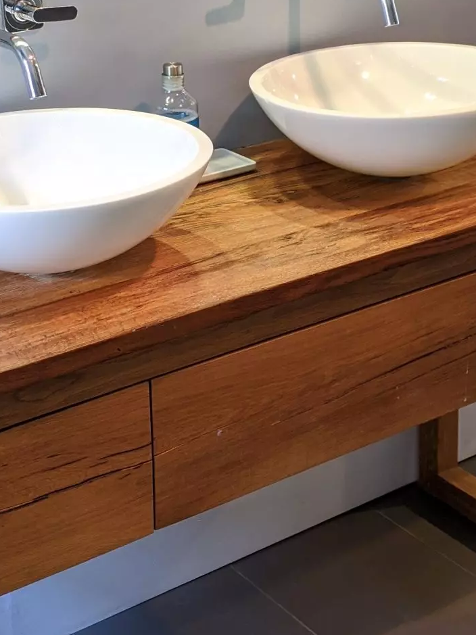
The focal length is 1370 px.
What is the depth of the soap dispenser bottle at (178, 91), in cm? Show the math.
Edge pixels: (181, 63), (176, 119)
Physical size ≈ 8.0 cm
Size in the image = sqrt((181 - 176)^2 + (119 - 63)^2) = 56 px
Distance = focal length * physical size / size in the image = 1370 * 8.0 / 56 = 195.7 cm
